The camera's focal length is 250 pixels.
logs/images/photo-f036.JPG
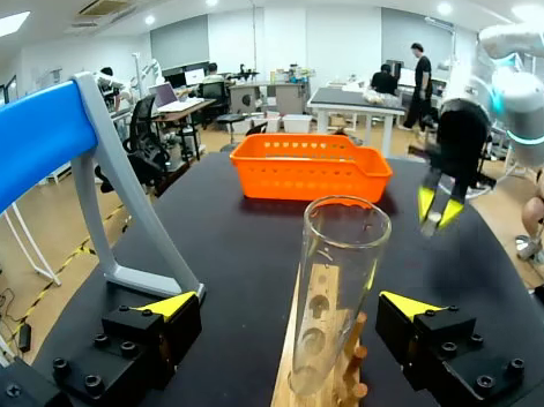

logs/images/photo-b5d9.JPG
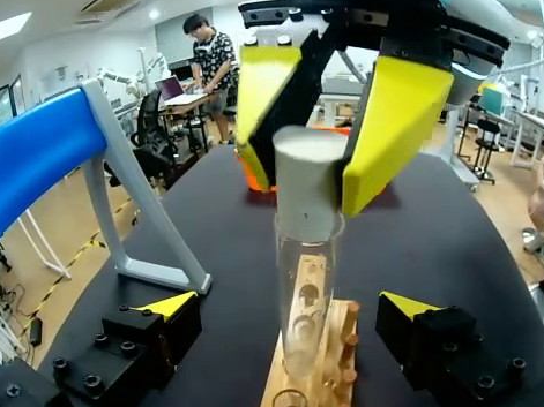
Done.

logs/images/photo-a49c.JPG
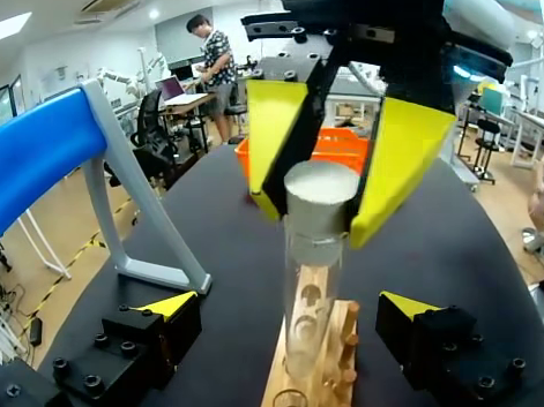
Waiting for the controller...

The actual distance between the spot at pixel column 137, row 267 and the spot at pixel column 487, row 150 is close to 326.5 centimetres.
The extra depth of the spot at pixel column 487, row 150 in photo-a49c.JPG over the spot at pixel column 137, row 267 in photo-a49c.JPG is 168.7 centimetres.
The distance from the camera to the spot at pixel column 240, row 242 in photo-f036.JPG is 36.5 centimetres.
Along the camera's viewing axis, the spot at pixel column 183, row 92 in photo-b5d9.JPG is 212.2 centimetres out.
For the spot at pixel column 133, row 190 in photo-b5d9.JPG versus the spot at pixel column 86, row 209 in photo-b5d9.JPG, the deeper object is the spot at pixel column 86, row 209 in photo-b5d9.JPG.
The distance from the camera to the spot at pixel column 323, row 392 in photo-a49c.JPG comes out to 16.8 centimetres.
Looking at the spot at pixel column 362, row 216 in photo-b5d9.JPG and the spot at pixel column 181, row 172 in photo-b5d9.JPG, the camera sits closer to the spot at pixel column 362, row 216 in photo-b5d9.JPG.
